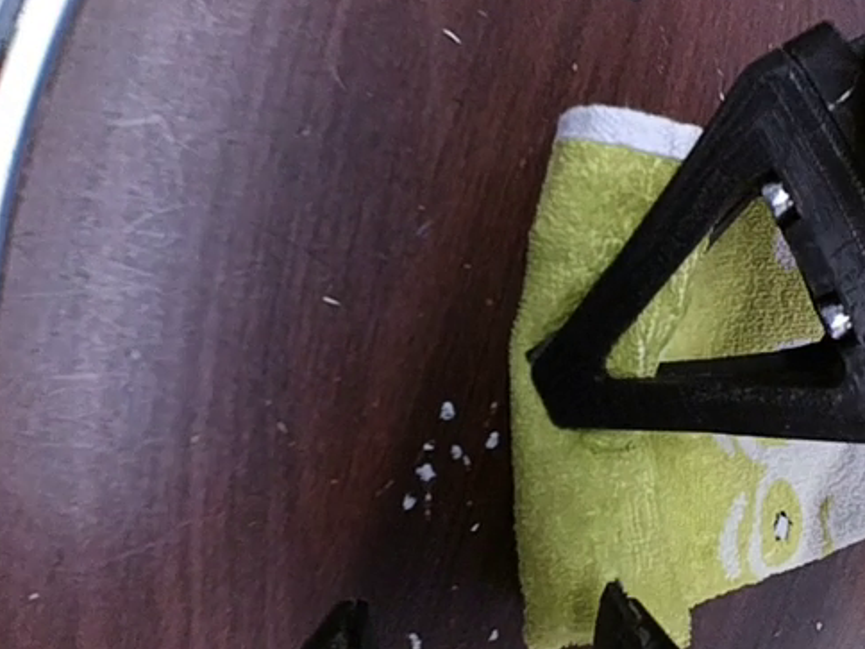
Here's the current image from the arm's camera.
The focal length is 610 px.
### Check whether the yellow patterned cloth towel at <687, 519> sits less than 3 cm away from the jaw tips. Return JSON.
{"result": false}

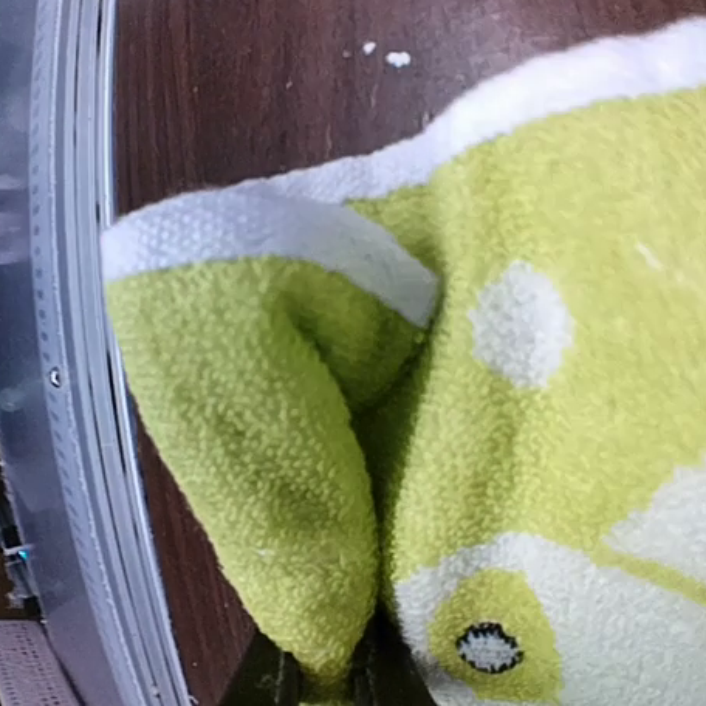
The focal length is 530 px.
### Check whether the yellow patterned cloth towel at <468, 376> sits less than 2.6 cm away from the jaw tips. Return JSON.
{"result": false}

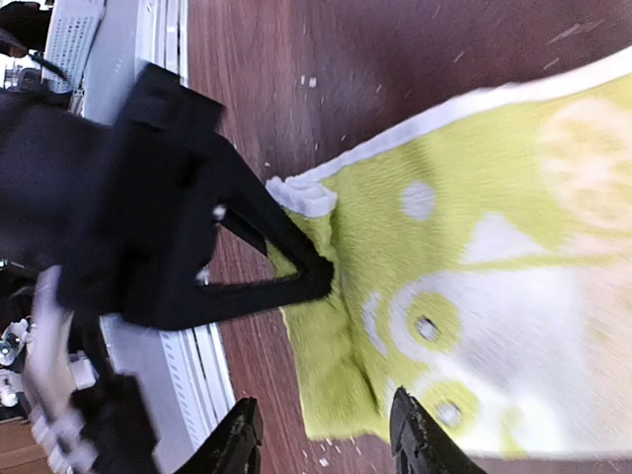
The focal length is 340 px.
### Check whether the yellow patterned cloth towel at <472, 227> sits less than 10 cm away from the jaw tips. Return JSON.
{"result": true}

